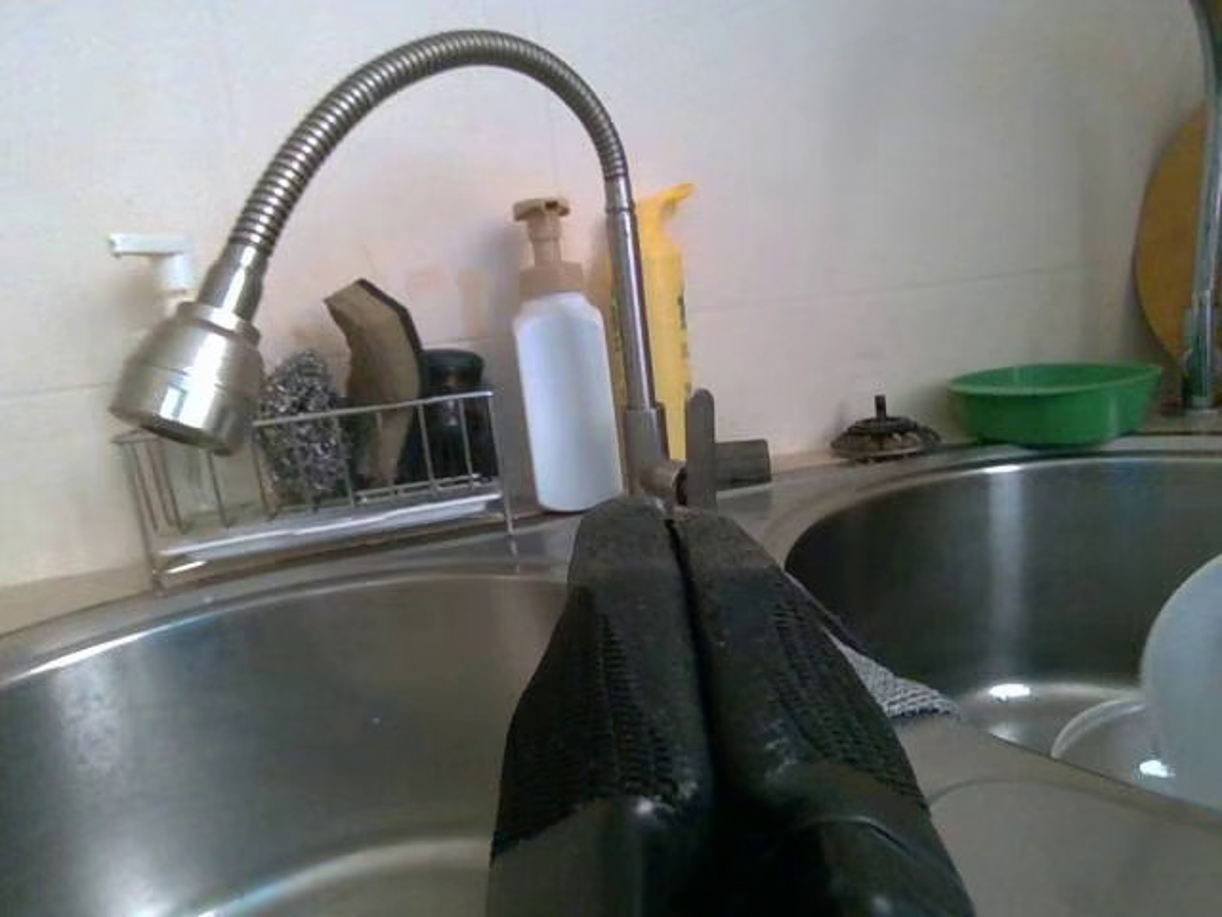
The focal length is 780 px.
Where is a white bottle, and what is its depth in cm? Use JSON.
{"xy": [558, 325], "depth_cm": 46.2}
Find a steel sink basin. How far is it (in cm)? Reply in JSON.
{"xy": [281, 749], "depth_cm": 39.7}
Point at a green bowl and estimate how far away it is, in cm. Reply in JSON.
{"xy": [1083, 419], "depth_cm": 50.8}
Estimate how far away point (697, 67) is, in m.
0.527
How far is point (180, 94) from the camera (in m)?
0.444
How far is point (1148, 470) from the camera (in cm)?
49.4
